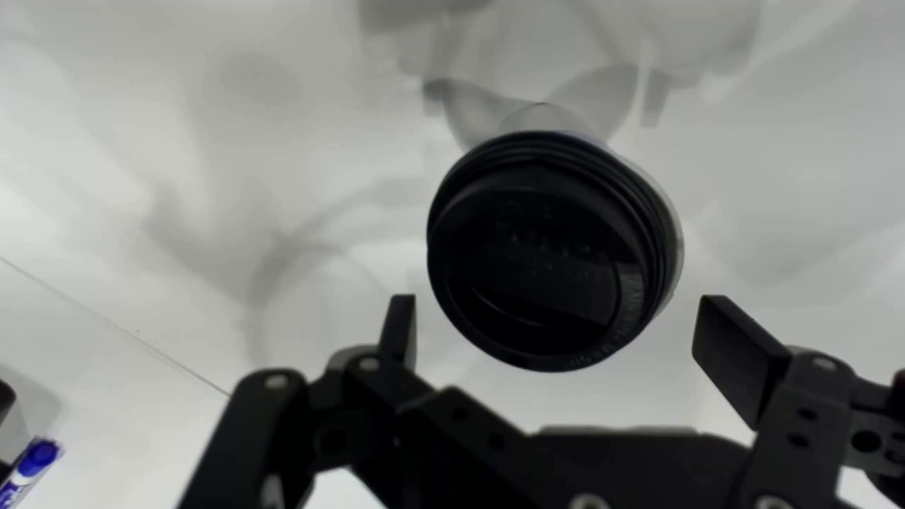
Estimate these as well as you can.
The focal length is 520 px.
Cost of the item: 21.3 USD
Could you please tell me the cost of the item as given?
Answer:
The cost of the item is 21.3 USD.
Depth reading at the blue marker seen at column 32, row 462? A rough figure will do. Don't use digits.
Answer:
thirty-six centimetres
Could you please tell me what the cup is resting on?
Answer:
The cup is resting on a shiny white surface.
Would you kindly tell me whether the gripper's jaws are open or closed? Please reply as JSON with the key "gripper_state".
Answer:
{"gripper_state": "open"}
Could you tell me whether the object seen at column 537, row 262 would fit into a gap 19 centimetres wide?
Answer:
yes
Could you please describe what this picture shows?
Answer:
A cup with a black lid stands on a shiny white surface between the black jaws of a gripper, with part of a blue-capped marker at the lower left.
